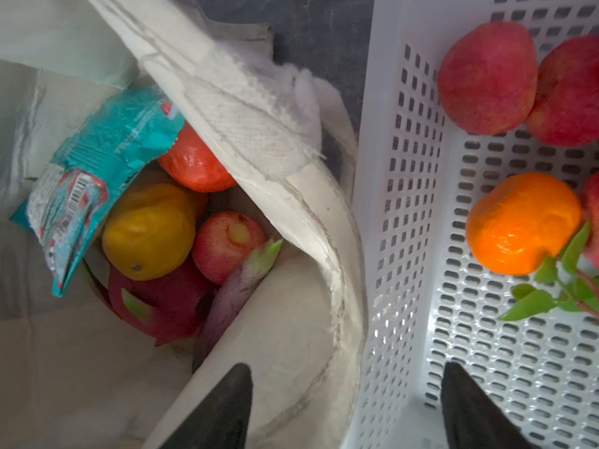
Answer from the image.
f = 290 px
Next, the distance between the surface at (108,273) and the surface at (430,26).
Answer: roughly 301 mm
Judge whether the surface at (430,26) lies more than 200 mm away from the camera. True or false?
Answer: false
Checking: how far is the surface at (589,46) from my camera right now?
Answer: The camera is 125 mm from the surface at (589,46).
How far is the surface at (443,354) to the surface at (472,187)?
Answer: Somewhere around 134 mm.
